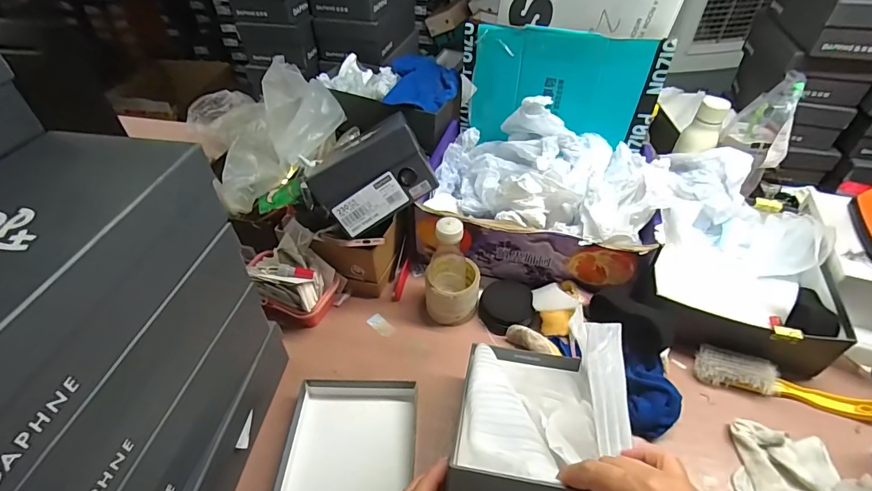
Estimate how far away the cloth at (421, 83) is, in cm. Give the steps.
Opposite edges: (392, 69), (460, 82)
Real size ≈ 14.2 cm
Apparent size = sqrt((460 - 392)^2 + (82 - 69)^2) = 69 px
Focal length ≈ 430 px
Depth = focal length * real size / apparent size = 430 * 14.2 / 69 = 88.5 cm
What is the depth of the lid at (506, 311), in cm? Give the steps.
Opposite edges: (477, 312), (535, 312)
Real size ≈ 9.6 cm
Apparent size = 535 - 477 = 58 px
Depth = focal length * real size / apparent size = 430 * 9.6 / 58 = 71.2 cm
